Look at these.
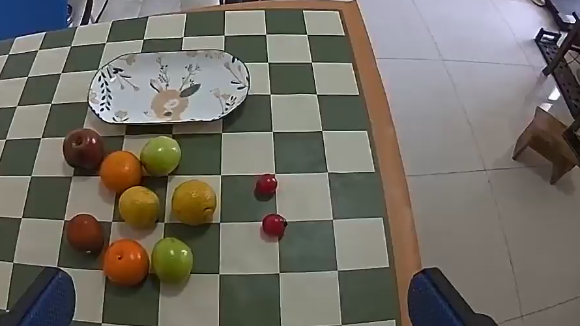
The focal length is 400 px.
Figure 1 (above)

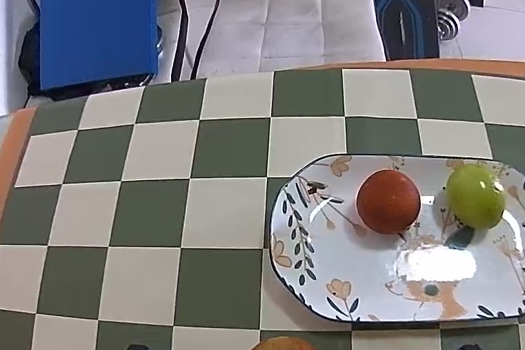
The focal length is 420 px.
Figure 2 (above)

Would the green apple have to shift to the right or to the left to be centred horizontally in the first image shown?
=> right
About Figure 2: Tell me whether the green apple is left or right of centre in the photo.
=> right
